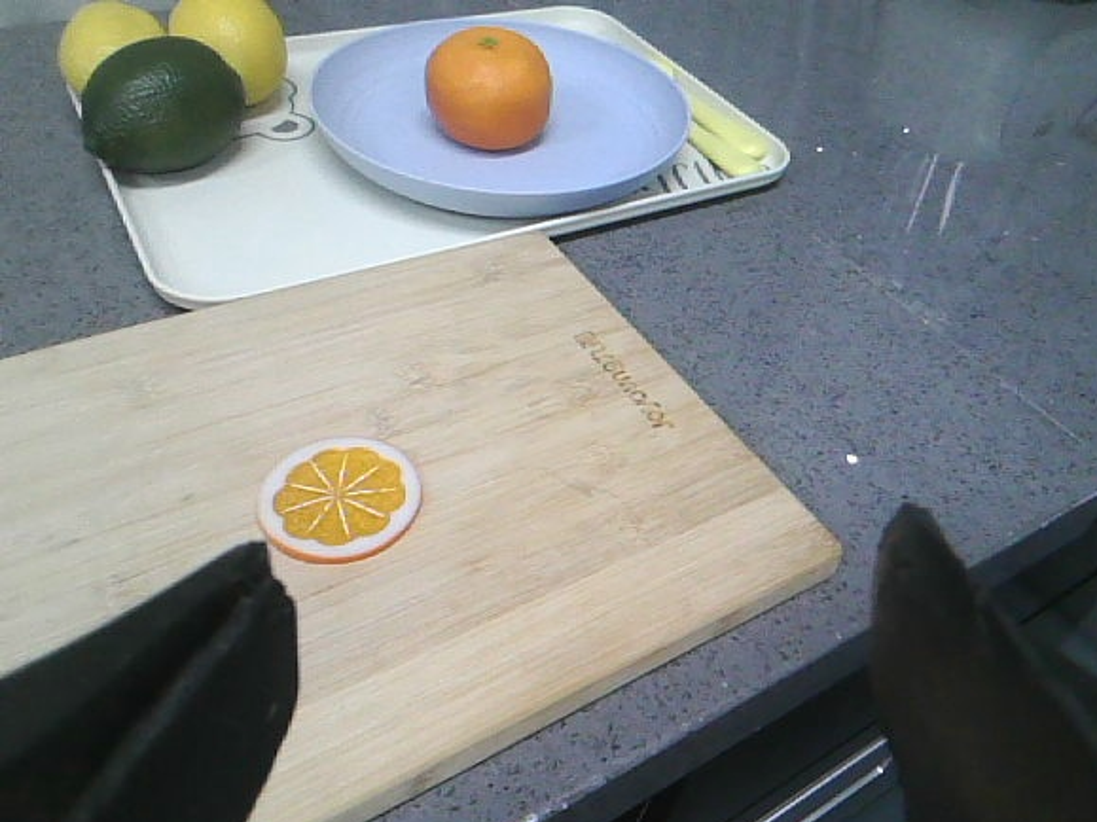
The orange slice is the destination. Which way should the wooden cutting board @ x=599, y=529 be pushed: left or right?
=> left
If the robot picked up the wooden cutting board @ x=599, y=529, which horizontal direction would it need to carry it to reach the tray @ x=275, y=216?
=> left
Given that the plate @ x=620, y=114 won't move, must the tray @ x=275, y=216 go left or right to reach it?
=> right
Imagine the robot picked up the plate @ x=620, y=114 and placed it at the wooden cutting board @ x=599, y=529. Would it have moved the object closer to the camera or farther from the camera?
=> closer
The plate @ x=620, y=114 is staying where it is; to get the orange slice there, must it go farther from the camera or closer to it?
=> farther
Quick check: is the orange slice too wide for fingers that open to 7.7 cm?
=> no
